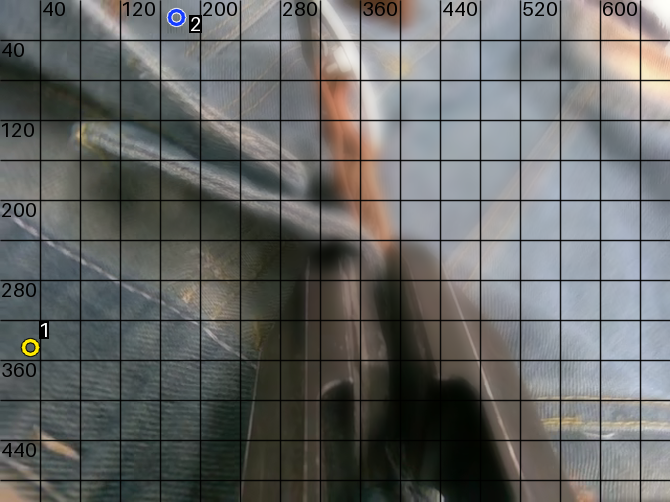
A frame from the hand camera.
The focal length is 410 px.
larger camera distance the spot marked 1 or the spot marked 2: The spot marked 2.
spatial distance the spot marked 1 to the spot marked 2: 0.146 m.
